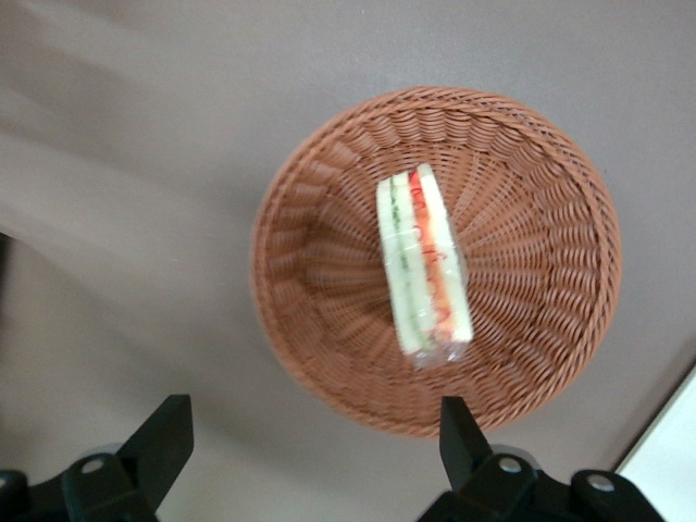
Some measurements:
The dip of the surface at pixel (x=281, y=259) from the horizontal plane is 59 deg.
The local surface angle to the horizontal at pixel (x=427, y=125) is 62 deg.
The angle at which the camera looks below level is 75 deg.
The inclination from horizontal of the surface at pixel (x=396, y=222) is 49 deg.
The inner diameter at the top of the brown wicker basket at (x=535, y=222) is 0.273 m.
